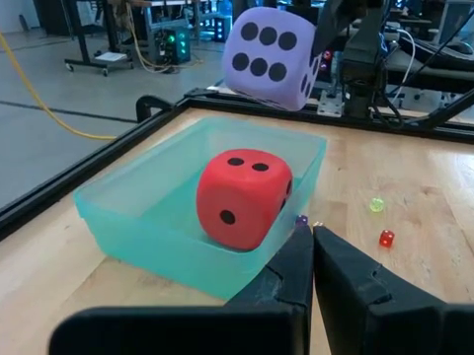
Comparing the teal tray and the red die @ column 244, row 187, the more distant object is the teal tray.
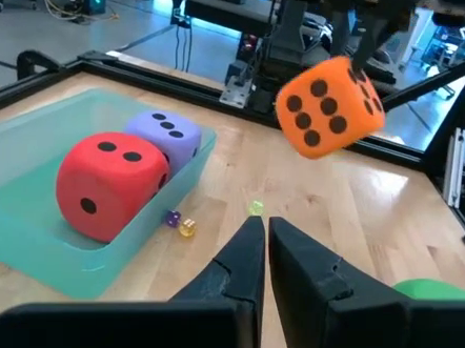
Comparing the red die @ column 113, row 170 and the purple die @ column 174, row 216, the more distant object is the purple die.
